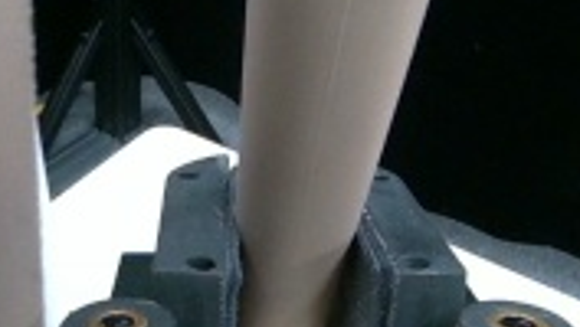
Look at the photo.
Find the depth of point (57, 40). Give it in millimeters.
about 1624 mm
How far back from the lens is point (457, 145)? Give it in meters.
about 1.435 m
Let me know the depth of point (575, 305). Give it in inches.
about 21.7 in
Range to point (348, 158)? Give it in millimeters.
about 81 mm
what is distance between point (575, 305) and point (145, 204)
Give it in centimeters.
about 34.1 cm
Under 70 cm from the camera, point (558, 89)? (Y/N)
N
